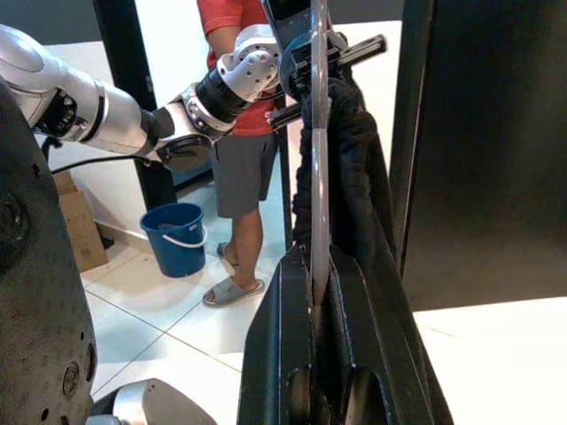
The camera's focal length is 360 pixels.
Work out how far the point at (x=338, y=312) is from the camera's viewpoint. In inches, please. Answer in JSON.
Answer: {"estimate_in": 2.9}
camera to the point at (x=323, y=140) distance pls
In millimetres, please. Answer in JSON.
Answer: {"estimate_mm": 96}
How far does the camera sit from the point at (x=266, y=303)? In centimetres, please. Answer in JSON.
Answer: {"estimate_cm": 7.6}
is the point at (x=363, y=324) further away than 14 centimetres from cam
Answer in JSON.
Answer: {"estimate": false}
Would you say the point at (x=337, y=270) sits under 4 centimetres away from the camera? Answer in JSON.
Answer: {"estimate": false}
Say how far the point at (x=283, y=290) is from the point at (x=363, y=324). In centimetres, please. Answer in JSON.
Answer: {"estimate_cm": 1.8}
